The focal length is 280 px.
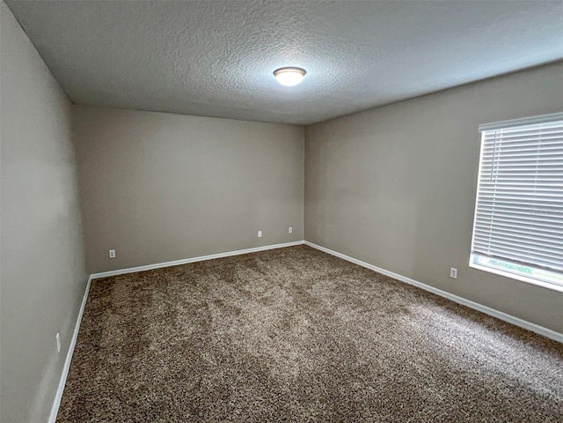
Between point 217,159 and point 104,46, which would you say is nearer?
point 104,46

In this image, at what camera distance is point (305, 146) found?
5566 mm

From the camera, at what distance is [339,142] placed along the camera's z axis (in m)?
4.69

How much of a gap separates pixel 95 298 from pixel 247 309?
1.89m

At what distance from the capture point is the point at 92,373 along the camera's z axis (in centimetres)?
209

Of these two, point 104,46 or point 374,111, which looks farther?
point 374,111

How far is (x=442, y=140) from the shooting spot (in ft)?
10.6

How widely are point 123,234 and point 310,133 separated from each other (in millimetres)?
3700

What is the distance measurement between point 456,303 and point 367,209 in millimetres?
1707

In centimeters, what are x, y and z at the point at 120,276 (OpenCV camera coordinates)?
(-236, 95, 406)

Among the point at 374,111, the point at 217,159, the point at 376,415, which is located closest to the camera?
the point at 376,415

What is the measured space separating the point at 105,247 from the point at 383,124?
4371 mm

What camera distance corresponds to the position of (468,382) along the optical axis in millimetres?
1980

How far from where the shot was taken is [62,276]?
2275 mm

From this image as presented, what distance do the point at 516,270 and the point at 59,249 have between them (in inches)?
166

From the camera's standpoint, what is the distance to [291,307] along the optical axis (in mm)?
3121

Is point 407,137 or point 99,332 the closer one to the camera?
point 99,332

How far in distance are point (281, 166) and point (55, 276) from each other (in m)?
3.97

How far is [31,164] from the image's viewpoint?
1727mm

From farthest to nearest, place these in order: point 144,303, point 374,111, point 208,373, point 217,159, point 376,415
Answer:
1. point 217,159
2. point 374,111
3. point 144,303
4. point 208,373
5. point 376,415

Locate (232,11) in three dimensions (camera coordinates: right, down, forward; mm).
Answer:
(-280, -1145, 1588)

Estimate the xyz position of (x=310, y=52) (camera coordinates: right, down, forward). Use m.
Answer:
(0.22, -1.22, 2.12)

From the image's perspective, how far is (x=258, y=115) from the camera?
4.52 meters
